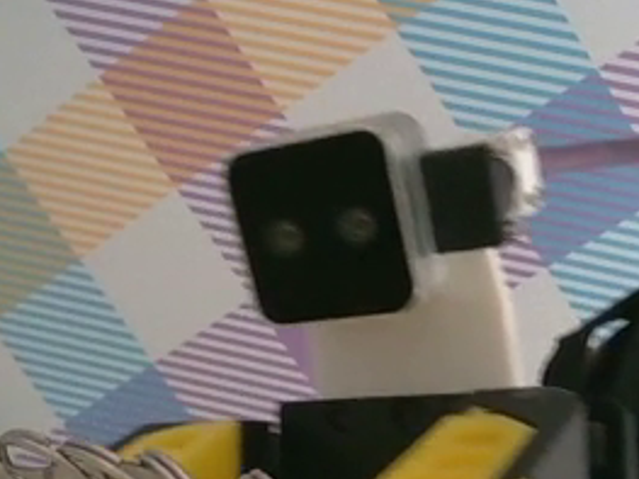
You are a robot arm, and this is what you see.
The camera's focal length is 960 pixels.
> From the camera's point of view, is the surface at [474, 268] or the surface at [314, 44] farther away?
Depth comparison of the surface at [314, 44] and the surface at [474, 268]: the farther is the surface at [314, 44].
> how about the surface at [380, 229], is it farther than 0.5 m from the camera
no
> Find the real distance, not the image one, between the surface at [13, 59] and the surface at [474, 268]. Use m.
The surface at [13, 59] and the surface at [474, 268] sit about 0.52 m from each other.
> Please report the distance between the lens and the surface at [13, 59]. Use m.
The distance from the camera to the surface at [13, 59] is 0.65 m.
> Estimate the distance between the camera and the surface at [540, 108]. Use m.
In this image, the depth of the surface at [540, 108] is roughly 0.60 m.
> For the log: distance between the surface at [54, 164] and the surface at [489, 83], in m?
The direct distance between the surface at [54, 164] and the surface at [489, 83] works out to 0.29 m.
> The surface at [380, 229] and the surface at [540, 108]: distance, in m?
The distance of the surface at [380, 229] from the surface at [540, 108] is about 0.42 m.
